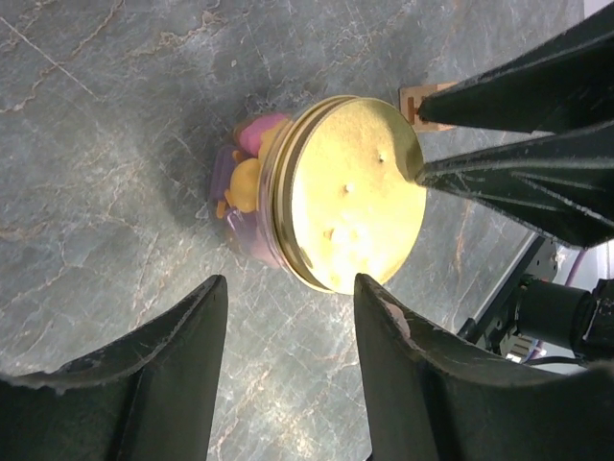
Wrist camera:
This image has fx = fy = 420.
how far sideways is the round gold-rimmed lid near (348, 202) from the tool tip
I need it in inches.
right by 1.0
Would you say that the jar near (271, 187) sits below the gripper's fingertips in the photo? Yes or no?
no
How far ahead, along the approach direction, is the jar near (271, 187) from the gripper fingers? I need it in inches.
1.3
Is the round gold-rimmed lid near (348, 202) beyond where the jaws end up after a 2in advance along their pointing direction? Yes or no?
no
